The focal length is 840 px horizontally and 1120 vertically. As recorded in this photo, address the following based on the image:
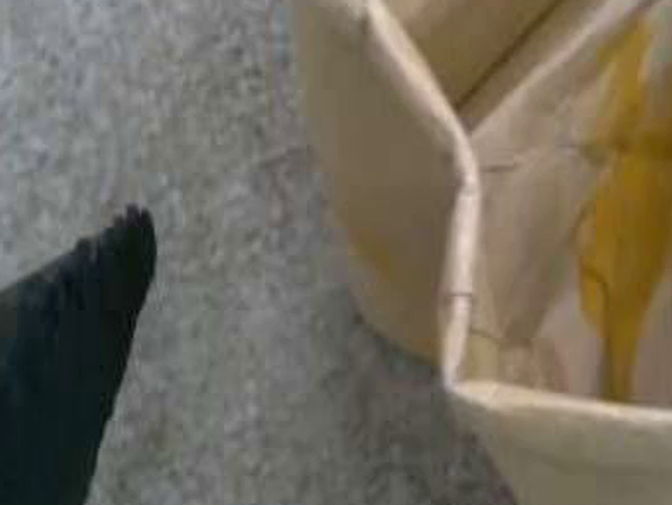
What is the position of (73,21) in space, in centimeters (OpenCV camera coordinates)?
(-5.7, -3.8, 19.3)

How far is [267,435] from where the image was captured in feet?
0.552

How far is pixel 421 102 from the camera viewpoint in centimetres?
9.3

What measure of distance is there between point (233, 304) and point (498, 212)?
0.056 metres

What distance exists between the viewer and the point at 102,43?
0.191 meters

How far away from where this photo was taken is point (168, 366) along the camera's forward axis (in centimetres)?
17.2

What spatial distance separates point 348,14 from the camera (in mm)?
94

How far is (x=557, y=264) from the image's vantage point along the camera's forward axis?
155mm

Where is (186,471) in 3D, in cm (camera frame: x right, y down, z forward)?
(-2.8, 3.2, 16.8)

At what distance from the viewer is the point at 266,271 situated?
6.91 inches

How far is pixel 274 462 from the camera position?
16.7cm

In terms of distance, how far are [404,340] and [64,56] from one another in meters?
0.090

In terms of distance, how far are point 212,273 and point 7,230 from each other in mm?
44

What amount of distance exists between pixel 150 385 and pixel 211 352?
0.013 meters

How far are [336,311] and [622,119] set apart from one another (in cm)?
6.4

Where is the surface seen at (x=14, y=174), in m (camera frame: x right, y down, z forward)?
(-0.067, -0.012, 0.185)

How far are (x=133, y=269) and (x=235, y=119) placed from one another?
0.067 metres

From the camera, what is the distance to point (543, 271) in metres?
0.154
